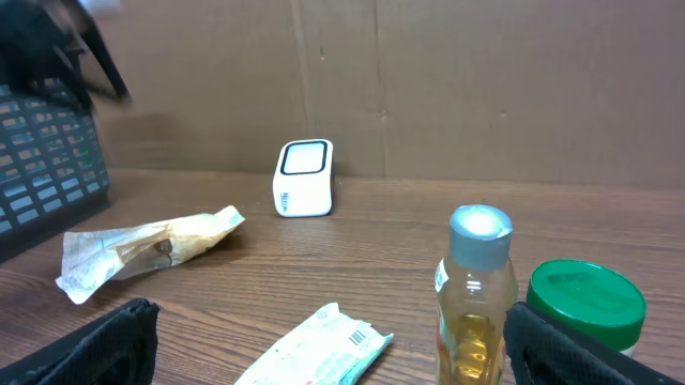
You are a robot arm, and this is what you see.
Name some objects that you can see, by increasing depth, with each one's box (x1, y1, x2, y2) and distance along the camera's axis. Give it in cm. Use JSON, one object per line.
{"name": "clear plastic bottle", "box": [436, 205, 518, 385], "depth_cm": 17.9}
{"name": "green lidded container", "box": [527, 260, 646, 355], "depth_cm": 22.5}
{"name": "white plastic packet", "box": [235, 303, 394, 385], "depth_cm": 28.4}
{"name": "white plastic packet", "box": [56, 206, 244, 304], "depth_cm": 40.3}
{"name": "gray plastic basket", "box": [0, 79, 109, 252], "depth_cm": 55.0}

